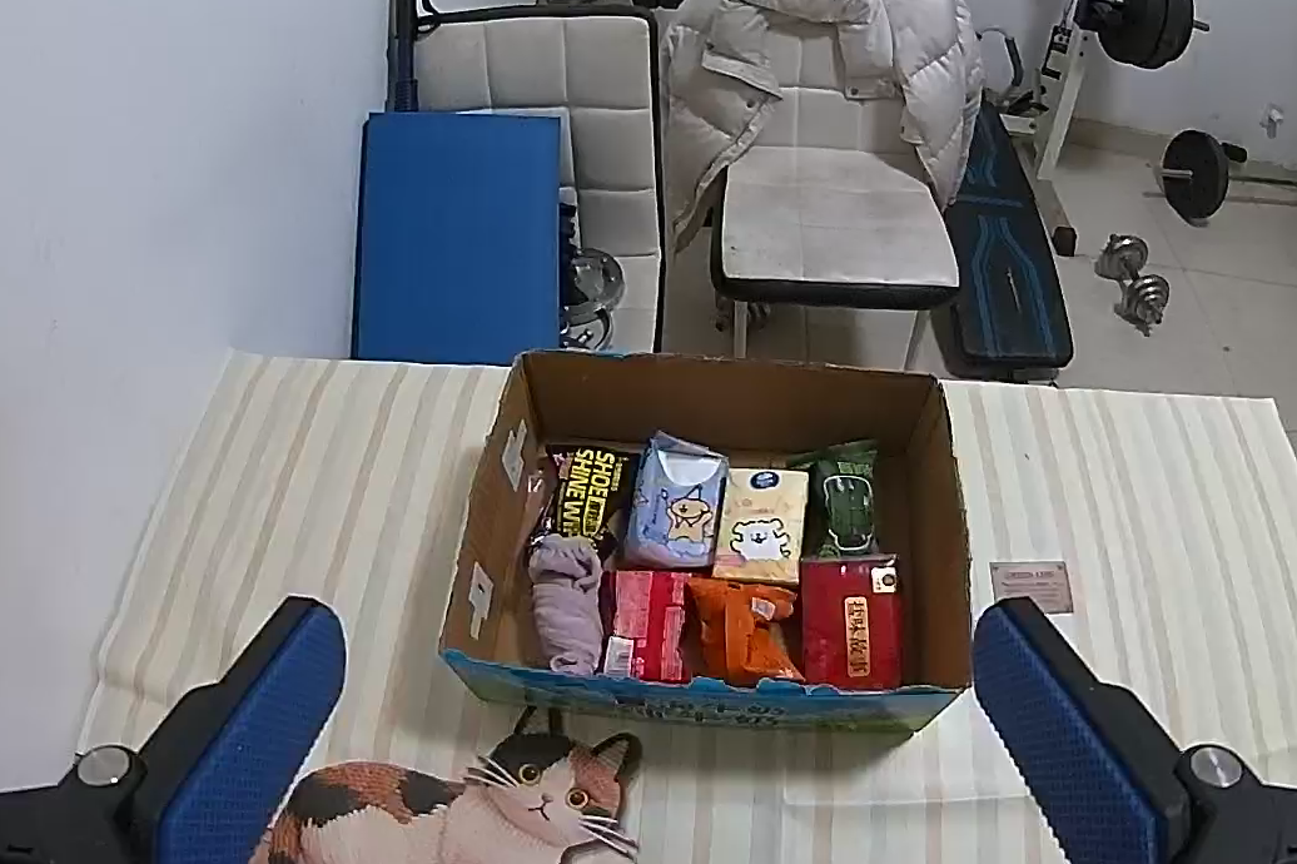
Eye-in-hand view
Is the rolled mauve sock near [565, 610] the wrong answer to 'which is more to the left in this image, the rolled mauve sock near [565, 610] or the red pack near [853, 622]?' No
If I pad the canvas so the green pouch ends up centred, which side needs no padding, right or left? Left
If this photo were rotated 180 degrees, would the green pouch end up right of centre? No
